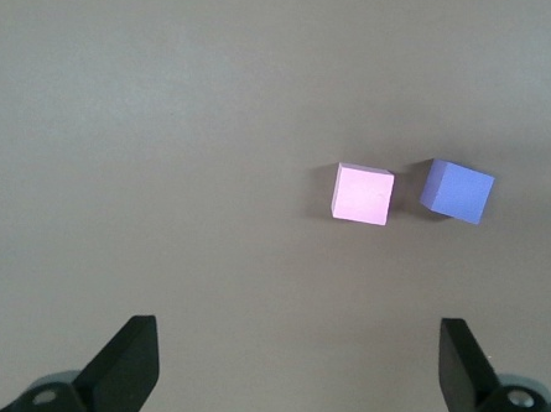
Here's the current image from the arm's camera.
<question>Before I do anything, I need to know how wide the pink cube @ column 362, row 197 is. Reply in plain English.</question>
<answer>The pink cube @ column 362, row 197 has a width of 65 millimetres.</answer>
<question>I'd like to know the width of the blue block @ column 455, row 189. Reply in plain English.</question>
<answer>Edge to edge, the blue block @ column 455, row 189 spans 75 millimetres.</answer>
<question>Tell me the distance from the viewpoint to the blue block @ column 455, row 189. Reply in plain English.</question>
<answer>The scene depth at the blue block @ column 455, row 189 is 566 millimetres.</answer>
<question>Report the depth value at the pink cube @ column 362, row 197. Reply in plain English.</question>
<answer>The picture puts the pink cube @ column 362, row 197 at a depth of 560 millimetres.</answer>
